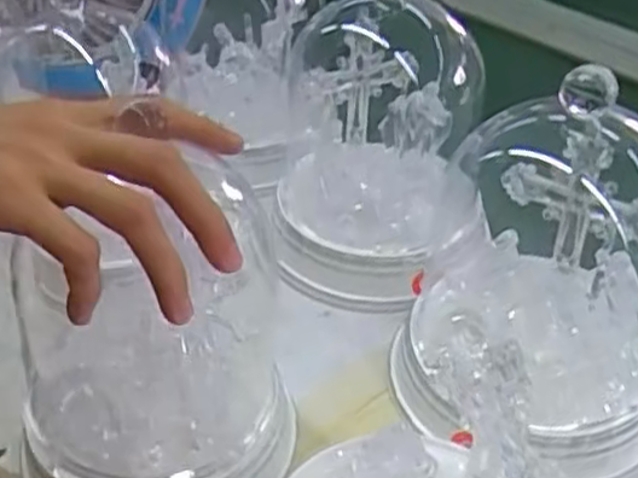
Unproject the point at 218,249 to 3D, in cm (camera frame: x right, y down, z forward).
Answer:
(-4.1, 0.4, 34.4)

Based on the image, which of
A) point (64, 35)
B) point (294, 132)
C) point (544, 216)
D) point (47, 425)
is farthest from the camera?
point (294, 132)

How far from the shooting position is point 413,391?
48.1 cm

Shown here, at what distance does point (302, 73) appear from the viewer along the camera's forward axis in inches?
22.29

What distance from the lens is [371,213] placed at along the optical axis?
1.819 feet

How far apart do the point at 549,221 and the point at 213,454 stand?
22.0cm

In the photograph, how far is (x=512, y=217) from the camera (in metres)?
0.495

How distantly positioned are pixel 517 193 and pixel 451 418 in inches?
5.01

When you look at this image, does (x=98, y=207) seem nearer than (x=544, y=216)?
Yes

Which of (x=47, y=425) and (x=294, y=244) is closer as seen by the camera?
(x=47, y=425)

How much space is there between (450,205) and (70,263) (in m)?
0.279

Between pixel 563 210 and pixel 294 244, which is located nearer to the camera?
pixel 563 210

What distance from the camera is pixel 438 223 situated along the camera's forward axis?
537 mm

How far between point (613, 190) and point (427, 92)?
139 mm

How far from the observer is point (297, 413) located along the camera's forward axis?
50.4cm

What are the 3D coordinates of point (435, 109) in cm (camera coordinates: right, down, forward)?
(7.6, -8.5, 56.1)

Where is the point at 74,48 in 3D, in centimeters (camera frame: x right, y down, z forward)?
(-16.7, -13.0, 56.9)

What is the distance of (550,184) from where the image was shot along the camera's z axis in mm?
464

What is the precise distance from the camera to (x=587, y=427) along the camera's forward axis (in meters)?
0.444

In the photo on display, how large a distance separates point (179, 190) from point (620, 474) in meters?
0.287

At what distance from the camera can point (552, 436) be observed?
44.1cm

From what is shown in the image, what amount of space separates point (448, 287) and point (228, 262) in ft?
0.666

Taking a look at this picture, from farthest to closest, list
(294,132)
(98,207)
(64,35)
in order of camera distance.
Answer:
(294,132) → (64,35) → (98,207)
